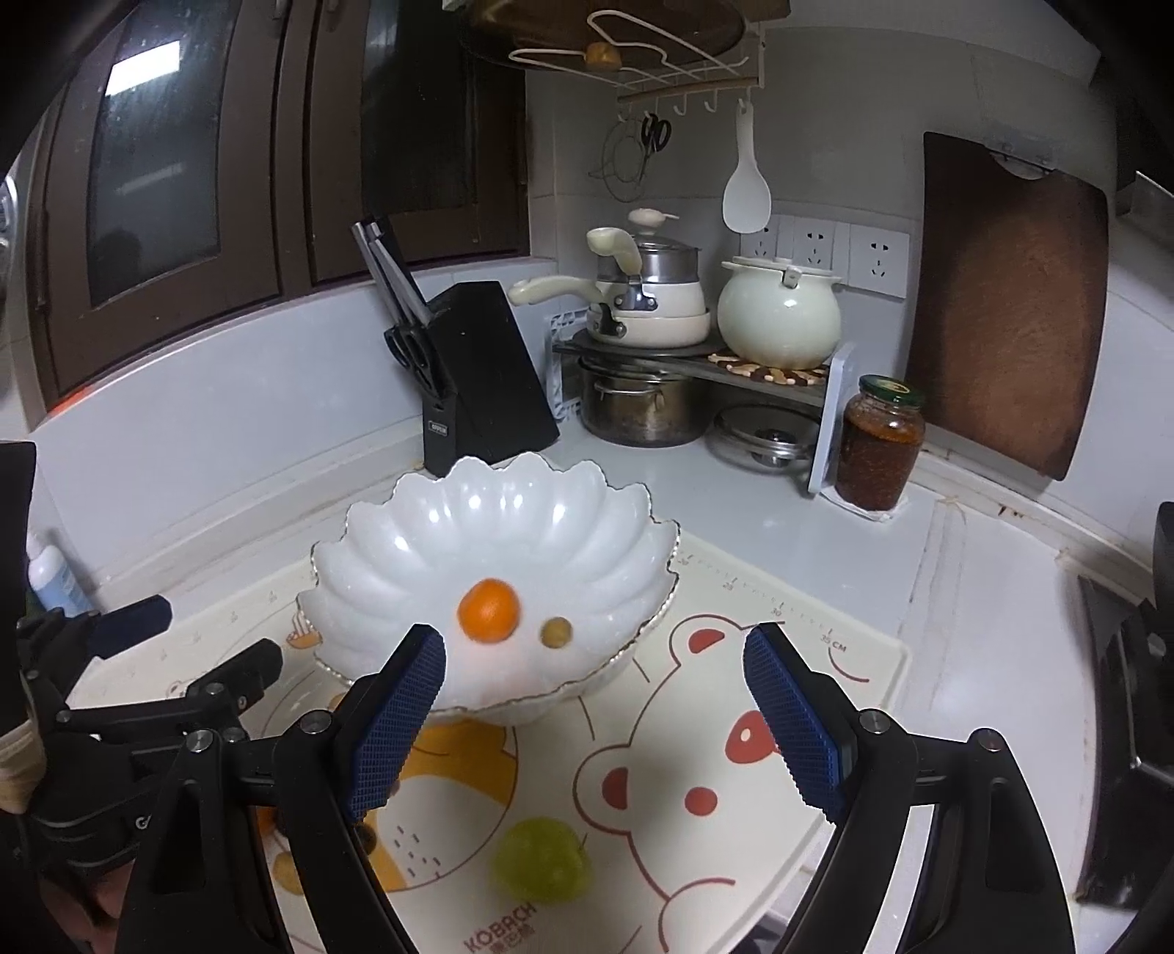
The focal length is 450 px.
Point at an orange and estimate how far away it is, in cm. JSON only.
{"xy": [491, 610], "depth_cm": 30.4}
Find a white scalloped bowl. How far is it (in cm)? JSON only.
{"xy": [580, 548], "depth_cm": 40.3}
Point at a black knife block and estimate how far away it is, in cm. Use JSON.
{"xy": [491, 415], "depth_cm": 51.7}
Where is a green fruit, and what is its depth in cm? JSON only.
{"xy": [540, 862], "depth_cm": 15.6}
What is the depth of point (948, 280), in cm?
37.0
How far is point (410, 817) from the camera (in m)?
0.204
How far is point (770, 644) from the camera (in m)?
0.100
